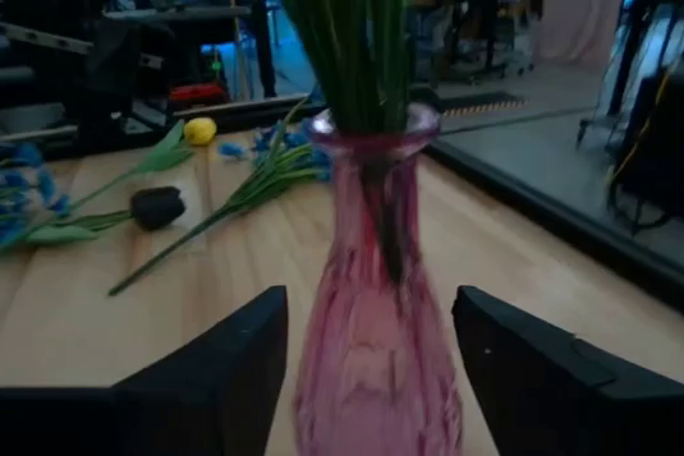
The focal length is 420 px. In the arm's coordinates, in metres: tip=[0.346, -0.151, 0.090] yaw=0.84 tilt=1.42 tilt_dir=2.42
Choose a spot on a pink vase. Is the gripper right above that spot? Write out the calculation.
Pink vase: at (379, 307)
Spot straight below the gripper: (378, 410)
Offset right in the picture ≈ 0.001 m
Offset up in the picture ≈ 0.011 m
Picture right, in the arm's axes = (cos(yaw), sin(yaw)) = (cos(0.84), sin(0.84)) = (0.667, 0.745)
Picture up, in the arm's axes = (-sin(yaw), cos(yaw)) = (-0.745, 0.667)
Move = offset right × picture right + offset up × picture up = 0.001 × (0.667, 0.745) + 0.011 × (-0.745, 0.667) = (-0.008, 0.008) m
Target = tip + move = (0.346, -0.151) + (-0.008, 0.008) = (0.338, -0.143) m
Distance to move = √((-0.008)² + 0.008²) = 0.011 m
Lined up (within 0.02 m)? 0.011 < 0.02, so yes
